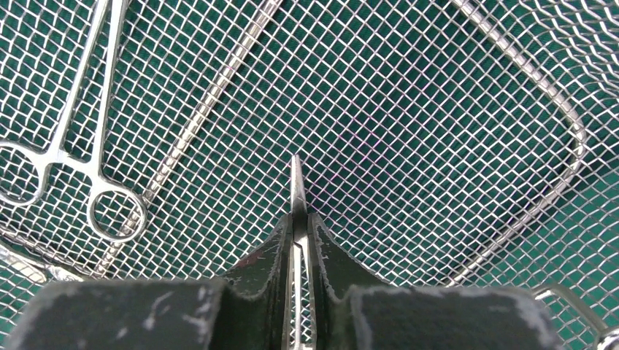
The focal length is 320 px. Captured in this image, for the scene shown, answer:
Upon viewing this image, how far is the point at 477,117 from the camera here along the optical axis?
134 millimetres

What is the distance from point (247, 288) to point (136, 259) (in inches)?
4.73

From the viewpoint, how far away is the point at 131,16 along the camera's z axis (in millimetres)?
120

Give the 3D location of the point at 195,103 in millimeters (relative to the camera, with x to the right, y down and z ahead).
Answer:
(-49, -31, 134)

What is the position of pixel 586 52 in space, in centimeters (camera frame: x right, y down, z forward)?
(10.3, -4.6, 11.6)

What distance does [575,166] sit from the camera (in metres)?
0.139

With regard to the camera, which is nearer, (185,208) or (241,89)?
(241,89)

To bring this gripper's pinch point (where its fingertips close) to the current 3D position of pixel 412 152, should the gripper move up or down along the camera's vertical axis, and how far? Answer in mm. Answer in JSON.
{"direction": "up", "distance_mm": 31}

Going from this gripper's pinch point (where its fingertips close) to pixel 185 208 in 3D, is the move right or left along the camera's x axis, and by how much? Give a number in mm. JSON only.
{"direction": "left", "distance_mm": 56}

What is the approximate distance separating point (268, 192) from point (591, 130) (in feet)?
0.468

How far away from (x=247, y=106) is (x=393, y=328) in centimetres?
11.7

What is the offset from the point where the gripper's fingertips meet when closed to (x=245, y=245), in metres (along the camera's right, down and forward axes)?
(-0.028, 0.014, 0.009)

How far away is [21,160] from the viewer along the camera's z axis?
140 millimetres

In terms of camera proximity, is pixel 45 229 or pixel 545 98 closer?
pixel 545 98

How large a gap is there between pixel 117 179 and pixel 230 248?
0.203 feet

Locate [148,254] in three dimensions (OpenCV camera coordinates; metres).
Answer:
(-0.083, 0.039, 0.161)

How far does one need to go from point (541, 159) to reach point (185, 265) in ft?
0.576

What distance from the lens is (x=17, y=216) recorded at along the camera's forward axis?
0.152m

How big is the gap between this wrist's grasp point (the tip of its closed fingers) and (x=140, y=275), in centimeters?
9.2

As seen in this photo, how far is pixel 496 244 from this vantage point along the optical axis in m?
0.154

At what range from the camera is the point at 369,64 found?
0.411 ft

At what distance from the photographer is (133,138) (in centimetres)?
13.7

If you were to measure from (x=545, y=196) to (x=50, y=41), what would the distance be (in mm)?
223

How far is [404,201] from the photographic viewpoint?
14.6cm

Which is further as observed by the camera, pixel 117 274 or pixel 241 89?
pixel 117 274
